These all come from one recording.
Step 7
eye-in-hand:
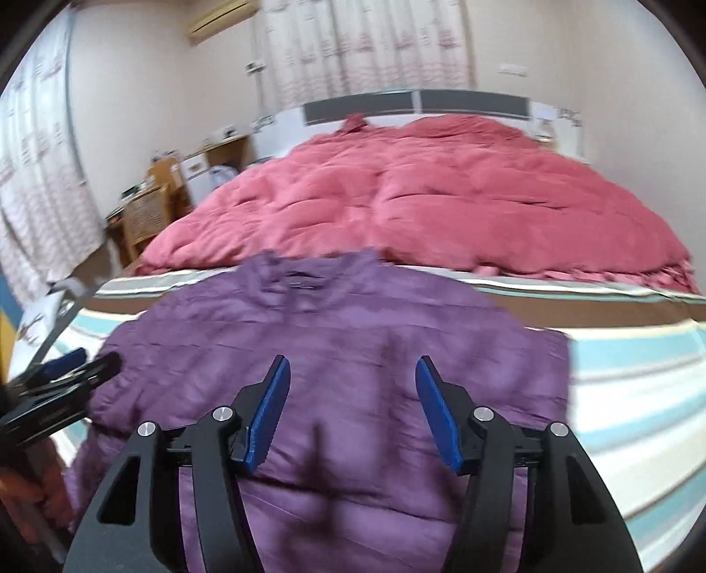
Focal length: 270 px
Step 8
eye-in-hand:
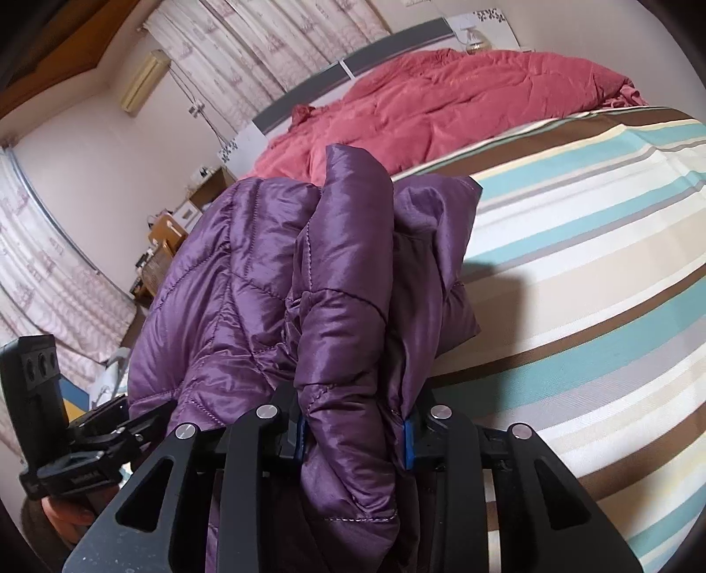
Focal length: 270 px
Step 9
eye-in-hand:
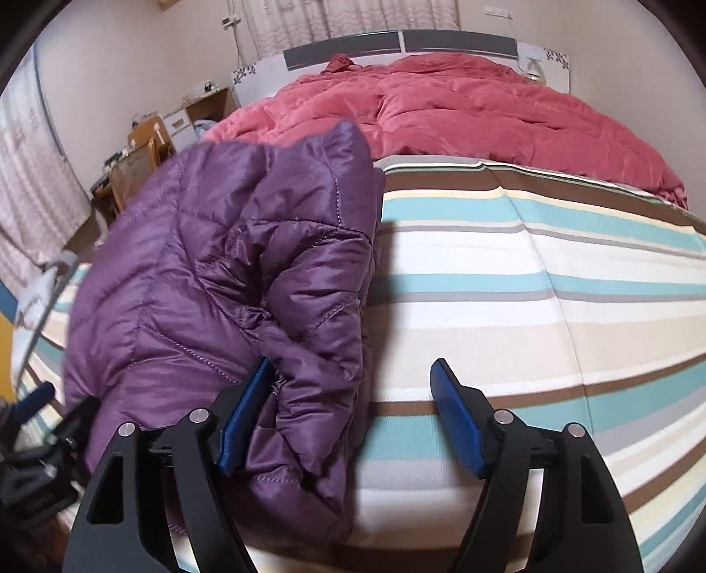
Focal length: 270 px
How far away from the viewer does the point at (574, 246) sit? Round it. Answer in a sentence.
The camera is 19 centimetres from the point at (574, 246).

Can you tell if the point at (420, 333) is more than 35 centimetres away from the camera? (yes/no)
no

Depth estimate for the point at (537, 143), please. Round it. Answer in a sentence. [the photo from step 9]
The point at (537, 143) sits about 41 centimetres away.

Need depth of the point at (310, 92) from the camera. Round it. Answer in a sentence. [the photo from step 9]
I'd say 87 centimetres.

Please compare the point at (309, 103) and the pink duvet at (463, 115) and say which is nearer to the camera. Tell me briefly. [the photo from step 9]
Looks like the pink duvet at (463, 115).

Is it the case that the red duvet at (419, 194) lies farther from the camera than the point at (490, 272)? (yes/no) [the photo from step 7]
yes

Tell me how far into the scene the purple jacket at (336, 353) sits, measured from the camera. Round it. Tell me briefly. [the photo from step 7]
Roughly 23 centimetres from the viewpoint.

